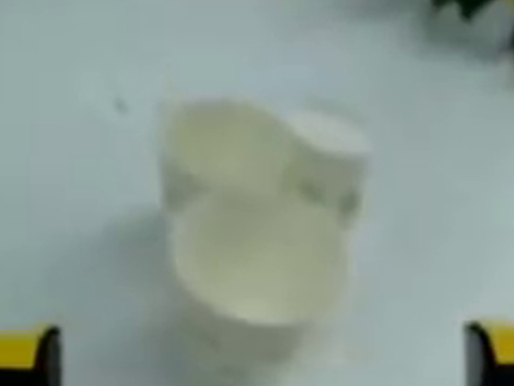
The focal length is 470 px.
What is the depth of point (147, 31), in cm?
54.1
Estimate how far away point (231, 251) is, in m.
0.189
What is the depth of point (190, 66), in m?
0.480
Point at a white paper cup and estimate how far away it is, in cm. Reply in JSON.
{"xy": [221, 147], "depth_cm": 24.1}
